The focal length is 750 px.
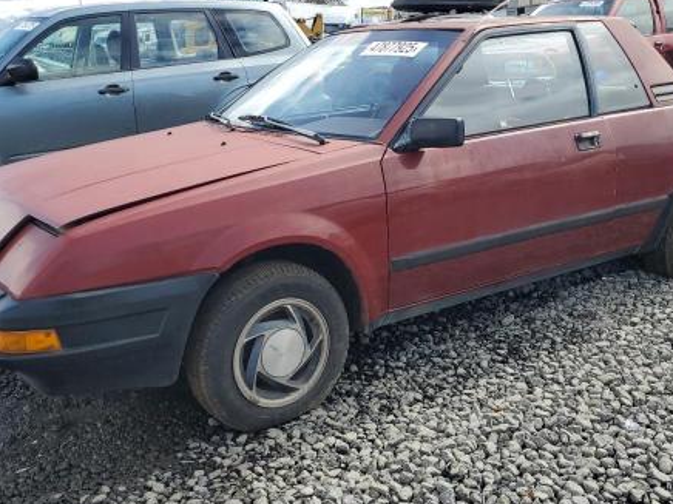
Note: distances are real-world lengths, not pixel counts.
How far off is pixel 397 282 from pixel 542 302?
1.32 meters

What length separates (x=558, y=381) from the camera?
3.35 meters

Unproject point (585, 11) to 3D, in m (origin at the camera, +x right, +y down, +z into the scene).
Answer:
(3.34, -3.23, 9.98)

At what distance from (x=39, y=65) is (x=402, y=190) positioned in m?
3.99

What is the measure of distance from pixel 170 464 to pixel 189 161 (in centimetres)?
121

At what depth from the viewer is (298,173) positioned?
2.95 metres

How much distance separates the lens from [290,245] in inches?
117

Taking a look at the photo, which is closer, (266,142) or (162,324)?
(162,324)

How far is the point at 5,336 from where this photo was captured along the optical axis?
99.6 inches

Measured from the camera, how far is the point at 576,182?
374 centimetres

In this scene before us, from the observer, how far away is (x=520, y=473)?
2.71 metres

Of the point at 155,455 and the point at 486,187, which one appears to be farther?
the point at 486,187

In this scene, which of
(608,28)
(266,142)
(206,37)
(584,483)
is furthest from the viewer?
(206,37)

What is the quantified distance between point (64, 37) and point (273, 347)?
13.6 feet

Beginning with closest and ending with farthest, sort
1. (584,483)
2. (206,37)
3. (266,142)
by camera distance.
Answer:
(584,483)
(266,142)
(206,37)

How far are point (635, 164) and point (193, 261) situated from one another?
8.25 feet

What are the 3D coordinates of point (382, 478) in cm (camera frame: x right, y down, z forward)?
(16, 80, 271)

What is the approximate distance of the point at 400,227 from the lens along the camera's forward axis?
3.18 meters

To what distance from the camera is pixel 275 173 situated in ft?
9.61

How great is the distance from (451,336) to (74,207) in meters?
1.96

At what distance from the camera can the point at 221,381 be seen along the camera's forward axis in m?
2.83

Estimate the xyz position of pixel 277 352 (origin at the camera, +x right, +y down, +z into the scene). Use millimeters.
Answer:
(-231, 389, 2953)

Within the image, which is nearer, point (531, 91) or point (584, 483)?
point (584, 483)
